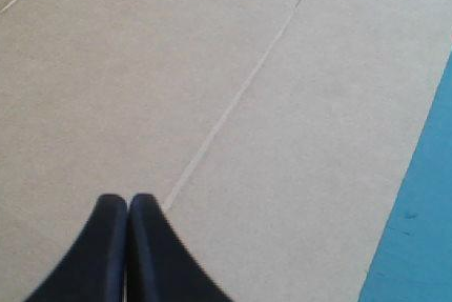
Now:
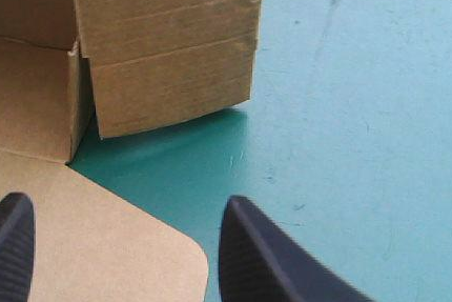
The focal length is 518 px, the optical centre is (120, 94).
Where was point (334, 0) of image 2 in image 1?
out of view
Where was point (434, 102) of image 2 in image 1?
out of view
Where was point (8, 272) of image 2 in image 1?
on the gripper
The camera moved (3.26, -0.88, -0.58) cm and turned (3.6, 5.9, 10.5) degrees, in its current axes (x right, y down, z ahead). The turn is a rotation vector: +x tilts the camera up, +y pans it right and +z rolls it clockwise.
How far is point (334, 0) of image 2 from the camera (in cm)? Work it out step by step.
Same point in image 1: out of view, so can't triangulate
Estimated depth ≈ 40.3 cm
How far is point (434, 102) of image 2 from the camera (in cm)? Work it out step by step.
Same point in image 1: out of view, so can't triangulate
Estimated depth ≈ 32.7 cm
